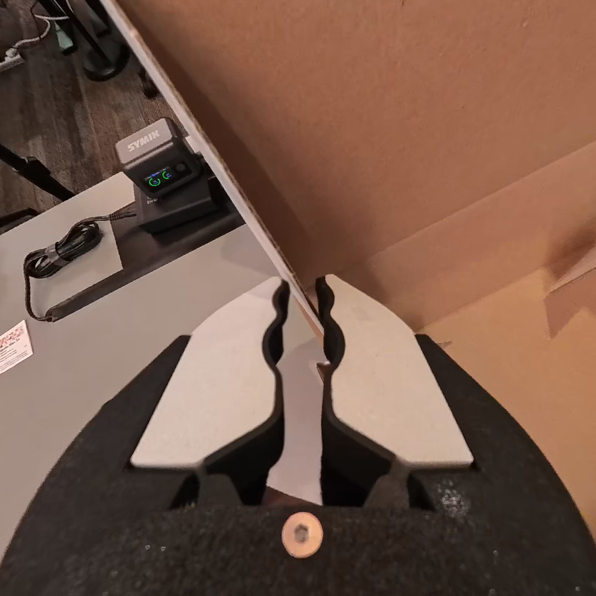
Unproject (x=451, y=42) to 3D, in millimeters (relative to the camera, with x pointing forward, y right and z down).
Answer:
(154, 72, -117)

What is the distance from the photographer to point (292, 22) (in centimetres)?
12.3

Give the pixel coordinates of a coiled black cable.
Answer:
[60, 248]

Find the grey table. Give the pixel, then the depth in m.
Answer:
(42, 444), 0.384 m

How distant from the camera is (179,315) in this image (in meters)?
0.398

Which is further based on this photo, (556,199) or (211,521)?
(556,199)

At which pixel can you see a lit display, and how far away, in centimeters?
(163, 175), 39.7 centimeters

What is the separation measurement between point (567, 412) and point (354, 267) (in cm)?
22.7

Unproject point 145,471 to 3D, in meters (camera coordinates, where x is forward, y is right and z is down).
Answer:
(0.062, -0.028, 0.032)

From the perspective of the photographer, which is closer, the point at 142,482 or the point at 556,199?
the point at 142,482

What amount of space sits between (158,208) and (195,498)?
1.374 ft

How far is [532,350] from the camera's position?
300 mm

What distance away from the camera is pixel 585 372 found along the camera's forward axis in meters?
0.286

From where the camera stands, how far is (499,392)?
0.970 ft

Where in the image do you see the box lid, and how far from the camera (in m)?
(383, 81), 0.156 m

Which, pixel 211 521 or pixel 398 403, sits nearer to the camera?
pixel 211 521

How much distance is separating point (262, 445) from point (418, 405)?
0.035m

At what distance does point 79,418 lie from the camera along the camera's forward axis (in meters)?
0.384

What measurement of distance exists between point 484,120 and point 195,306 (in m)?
0.328

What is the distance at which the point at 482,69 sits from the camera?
0.563 ft

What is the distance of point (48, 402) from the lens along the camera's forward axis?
400 mm

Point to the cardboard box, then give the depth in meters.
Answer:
(553, 401), 0.284 meters
